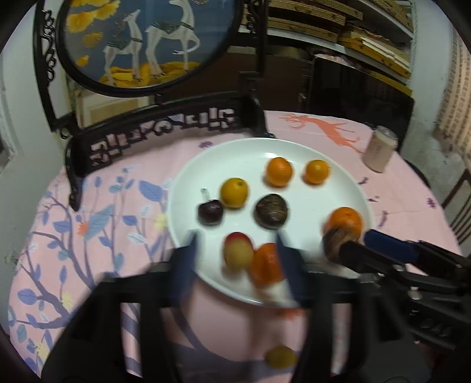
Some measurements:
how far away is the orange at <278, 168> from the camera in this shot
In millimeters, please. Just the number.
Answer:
233
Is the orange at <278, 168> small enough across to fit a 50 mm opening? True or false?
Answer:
true
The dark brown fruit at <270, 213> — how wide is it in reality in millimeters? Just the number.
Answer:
37
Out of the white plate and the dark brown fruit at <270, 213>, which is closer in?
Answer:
dark brown fruit
